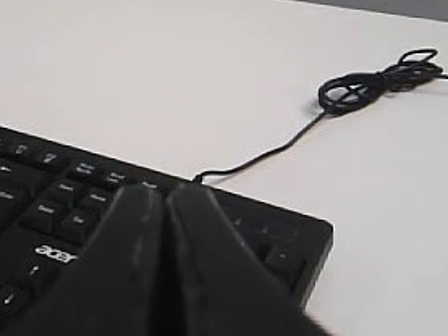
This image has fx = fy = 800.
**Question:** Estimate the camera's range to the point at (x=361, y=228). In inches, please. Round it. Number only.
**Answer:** 18

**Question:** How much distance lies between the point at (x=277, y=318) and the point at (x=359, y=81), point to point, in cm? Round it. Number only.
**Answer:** 50

